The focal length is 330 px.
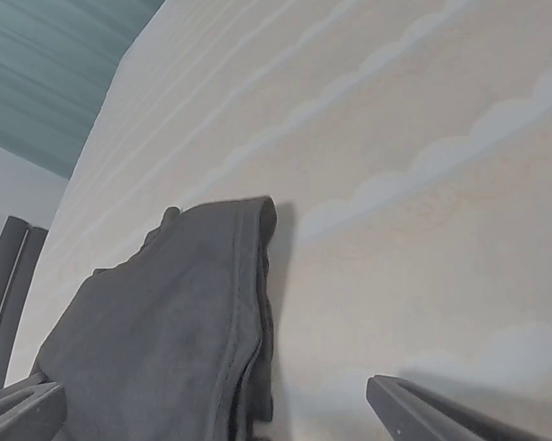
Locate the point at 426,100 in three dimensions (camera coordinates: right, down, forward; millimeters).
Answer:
(66, -51, 136)

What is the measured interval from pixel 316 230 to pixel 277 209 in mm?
31

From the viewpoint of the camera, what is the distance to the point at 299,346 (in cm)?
13.2

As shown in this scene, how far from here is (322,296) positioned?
13.6 cm

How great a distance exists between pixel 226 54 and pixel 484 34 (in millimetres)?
256

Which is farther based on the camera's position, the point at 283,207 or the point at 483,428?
the point at 283,207

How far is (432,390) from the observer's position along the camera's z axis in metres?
0.094

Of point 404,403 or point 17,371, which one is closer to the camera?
point 404,403

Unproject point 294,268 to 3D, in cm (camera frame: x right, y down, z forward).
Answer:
(0.9, 2.2, 15.2)

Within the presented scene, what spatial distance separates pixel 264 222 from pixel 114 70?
5.910ft

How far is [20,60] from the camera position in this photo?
1.347 meters

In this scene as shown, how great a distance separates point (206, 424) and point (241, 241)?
8.2 centimetres

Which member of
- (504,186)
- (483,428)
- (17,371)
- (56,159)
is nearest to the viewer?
(483,428)

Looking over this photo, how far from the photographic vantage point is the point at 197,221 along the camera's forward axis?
18.1 cm

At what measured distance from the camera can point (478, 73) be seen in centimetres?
12.3

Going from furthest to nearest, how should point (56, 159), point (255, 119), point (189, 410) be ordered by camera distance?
point (56, 159)
point (255, 119)
point (189, 410)

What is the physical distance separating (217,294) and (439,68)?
0.468 ft

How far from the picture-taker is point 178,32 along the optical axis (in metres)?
0.577

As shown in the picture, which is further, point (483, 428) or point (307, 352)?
point (307, 352)

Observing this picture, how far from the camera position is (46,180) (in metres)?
2.004

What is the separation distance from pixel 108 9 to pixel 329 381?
174.7cm

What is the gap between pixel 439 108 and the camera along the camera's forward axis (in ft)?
0.430

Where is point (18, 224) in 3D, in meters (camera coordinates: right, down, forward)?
(-1.677, 0.027, 1.767)
